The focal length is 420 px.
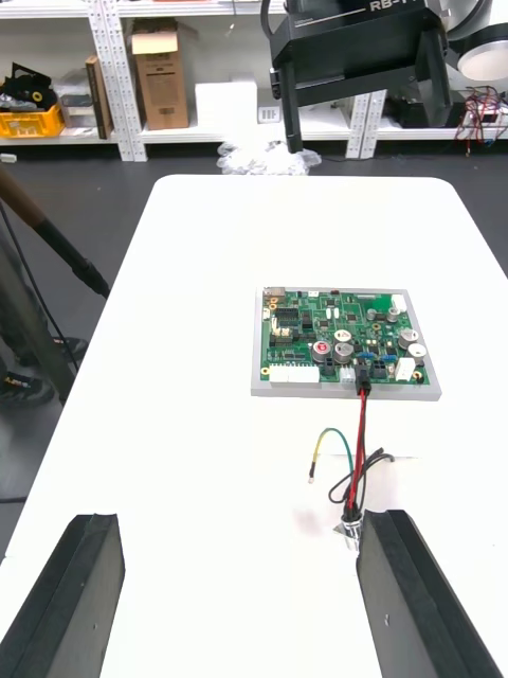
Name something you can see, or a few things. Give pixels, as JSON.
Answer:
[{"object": "green wire", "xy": [348, 451]}]

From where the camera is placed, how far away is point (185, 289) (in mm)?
770

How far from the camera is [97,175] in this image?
2.52 m

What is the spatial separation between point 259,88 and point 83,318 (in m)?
1.89

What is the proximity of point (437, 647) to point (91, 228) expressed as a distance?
228.7 centimetres

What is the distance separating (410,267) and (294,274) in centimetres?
23.0

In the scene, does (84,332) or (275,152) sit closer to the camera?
(84,332)

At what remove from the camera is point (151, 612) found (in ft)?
1.39

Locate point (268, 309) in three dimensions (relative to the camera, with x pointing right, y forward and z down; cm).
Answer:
(2.2, 51.0, -3.4)

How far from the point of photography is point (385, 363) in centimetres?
44.1

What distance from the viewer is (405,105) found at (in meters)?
2.52

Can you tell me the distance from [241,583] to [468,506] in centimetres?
28.2

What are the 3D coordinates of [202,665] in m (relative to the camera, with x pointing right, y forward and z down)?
(-0.046, 0.393, 0.315)

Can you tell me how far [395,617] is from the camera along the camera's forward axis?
3.29 inches

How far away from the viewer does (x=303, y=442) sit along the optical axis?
55.6 centimetres

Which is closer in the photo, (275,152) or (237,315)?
(237,315)

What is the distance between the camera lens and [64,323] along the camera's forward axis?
5.496ft

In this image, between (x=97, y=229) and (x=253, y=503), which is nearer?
(x=253, y=503)
